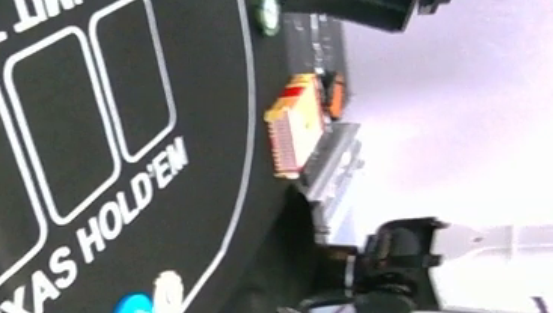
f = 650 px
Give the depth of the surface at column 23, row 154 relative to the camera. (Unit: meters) 0.312 m
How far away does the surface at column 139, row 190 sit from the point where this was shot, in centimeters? 41.6 cm
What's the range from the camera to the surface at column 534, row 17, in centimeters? 82.5 cm
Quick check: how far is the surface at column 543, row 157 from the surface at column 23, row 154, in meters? 0.731 m
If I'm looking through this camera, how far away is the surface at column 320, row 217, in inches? 30.3 in
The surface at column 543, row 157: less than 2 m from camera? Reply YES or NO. YES
